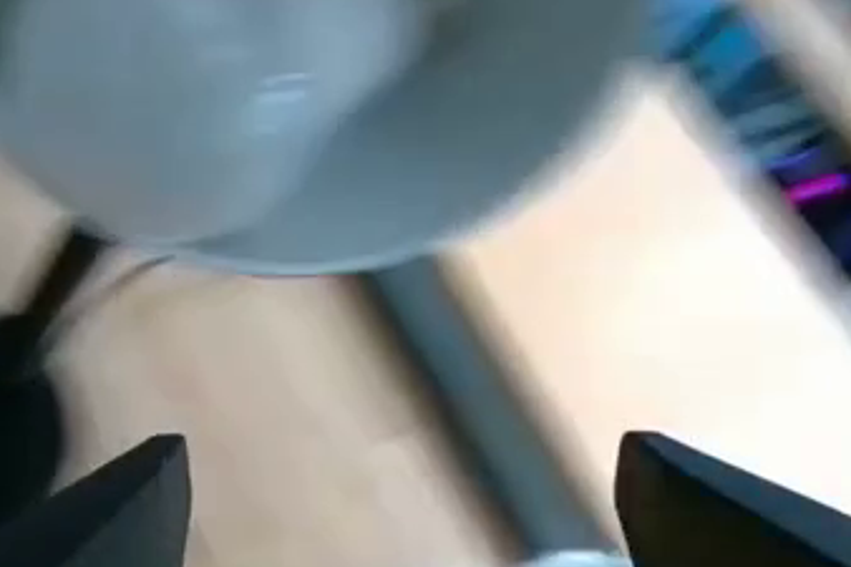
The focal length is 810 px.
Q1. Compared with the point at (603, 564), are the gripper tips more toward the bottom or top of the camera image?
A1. top

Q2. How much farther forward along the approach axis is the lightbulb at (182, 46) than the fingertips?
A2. 2.1 inches

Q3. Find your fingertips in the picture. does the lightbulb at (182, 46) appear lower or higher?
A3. higher

